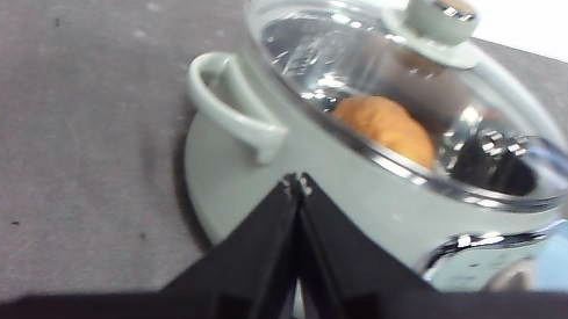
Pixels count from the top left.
Along the gripper's pointing direction, how far is the fingertip plane from the lid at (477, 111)? A rough figure will do.
approx. 0.27 m
Compute the lateral displacement of the orange-brown potato from the center of the fingertips. A rough figure will do.
0.06 m right
From the jaws, how far left or right is the lid? A rough figure will do.
0.14 m right
How far past the fingertips, in the pointing direction, is the orange-brown potato? A rough figure will do.
approx. 0.22 m
